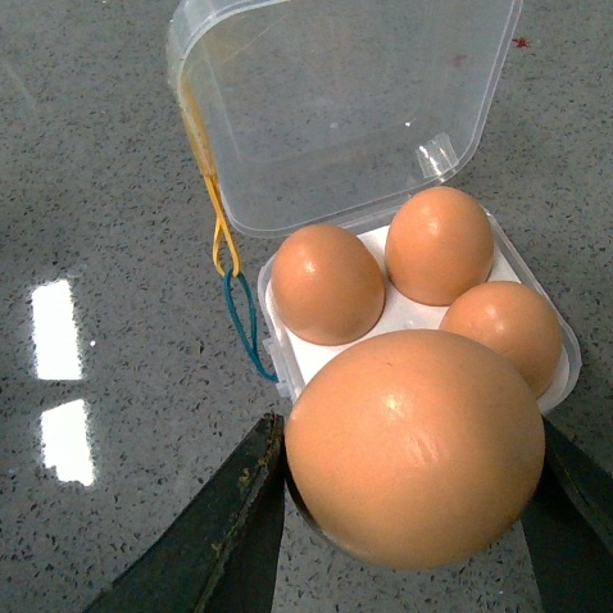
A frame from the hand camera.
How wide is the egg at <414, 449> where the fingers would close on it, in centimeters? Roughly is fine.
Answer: 4 cm
